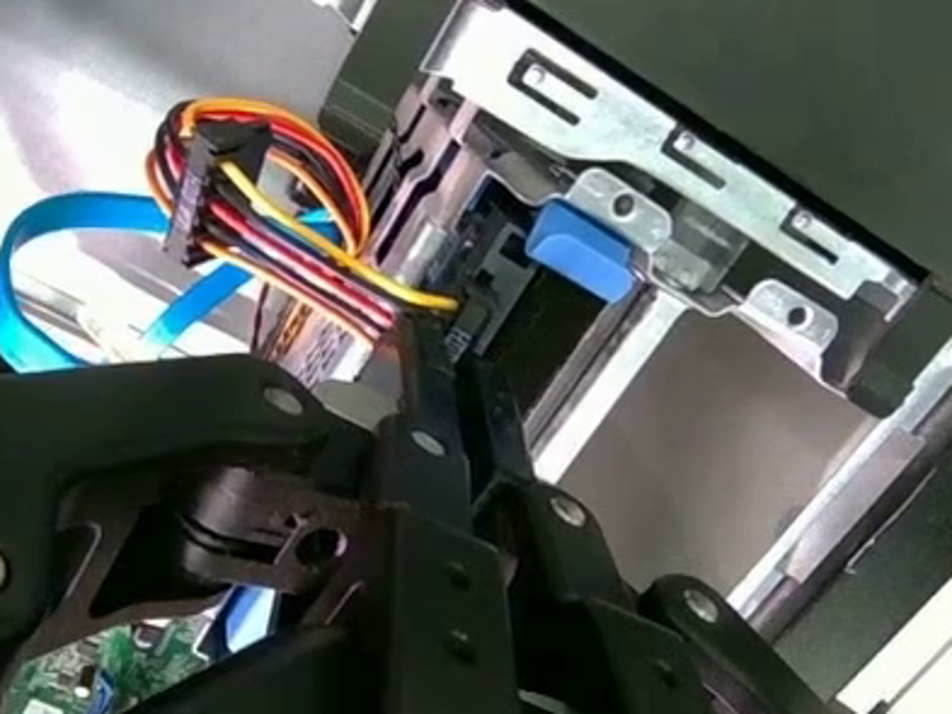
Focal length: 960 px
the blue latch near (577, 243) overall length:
1.8cm
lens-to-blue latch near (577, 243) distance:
14.4cm
